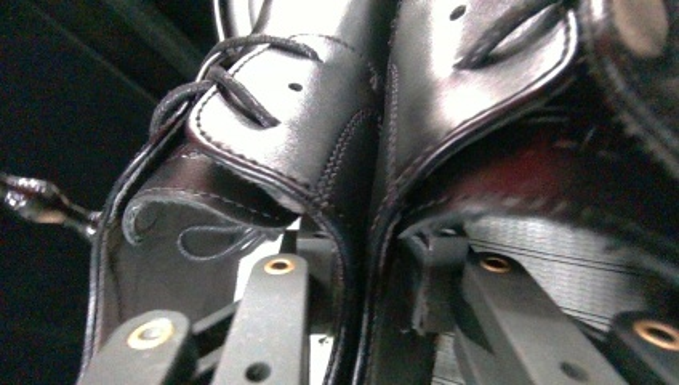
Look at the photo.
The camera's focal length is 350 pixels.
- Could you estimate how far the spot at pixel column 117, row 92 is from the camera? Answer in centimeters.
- 93.0 cm
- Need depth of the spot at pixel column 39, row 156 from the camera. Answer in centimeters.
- 79.7 cm
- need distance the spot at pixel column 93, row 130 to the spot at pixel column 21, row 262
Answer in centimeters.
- 34.4 cm
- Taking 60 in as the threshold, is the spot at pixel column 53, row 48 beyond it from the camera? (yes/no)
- No
